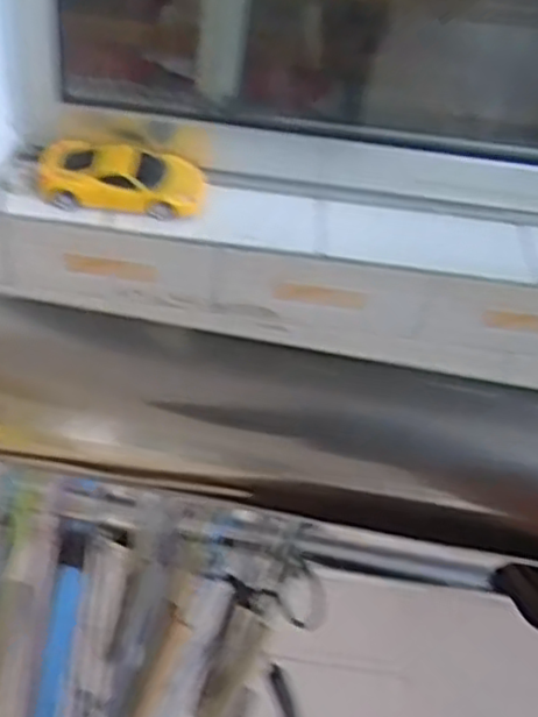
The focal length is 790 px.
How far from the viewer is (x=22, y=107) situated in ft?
2.99

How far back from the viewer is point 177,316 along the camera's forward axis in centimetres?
101.7

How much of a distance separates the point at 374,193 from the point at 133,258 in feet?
1.04

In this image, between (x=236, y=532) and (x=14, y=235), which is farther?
(x=14, y=235)

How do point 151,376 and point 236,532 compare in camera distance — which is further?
point 151,376

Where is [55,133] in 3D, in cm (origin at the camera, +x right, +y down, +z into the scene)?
(-26.8, -28.2, 94.8)

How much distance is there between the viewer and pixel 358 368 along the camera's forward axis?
1.05 meters

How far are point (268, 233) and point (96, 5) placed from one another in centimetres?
94.5

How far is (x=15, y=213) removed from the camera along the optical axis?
2.987 ft

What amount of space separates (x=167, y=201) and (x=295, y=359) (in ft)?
0.91

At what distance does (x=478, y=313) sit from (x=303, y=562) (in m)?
0.47

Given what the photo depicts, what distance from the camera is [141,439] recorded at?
1126 mm

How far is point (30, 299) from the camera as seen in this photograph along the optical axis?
1000mm

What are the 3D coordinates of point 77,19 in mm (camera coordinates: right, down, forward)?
(-408, -723, 1598)

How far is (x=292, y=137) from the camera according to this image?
96.9cm

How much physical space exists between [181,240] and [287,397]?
0.920 feet

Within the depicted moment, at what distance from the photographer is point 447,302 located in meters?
0.99

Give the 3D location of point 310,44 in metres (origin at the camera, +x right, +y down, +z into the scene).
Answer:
(0.094, -0.725, 1.789)

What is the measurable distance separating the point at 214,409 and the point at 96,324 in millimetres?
204

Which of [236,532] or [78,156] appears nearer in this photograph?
[236,532]

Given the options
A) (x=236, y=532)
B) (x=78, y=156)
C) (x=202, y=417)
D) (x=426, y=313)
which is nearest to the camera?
(x=236, y=532)

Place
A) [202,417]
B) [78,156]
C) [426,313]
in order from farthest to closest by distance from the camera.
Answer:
[202,417] > [426,313] > [78,156]

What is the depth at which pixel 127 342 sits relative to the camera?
104.3 cm
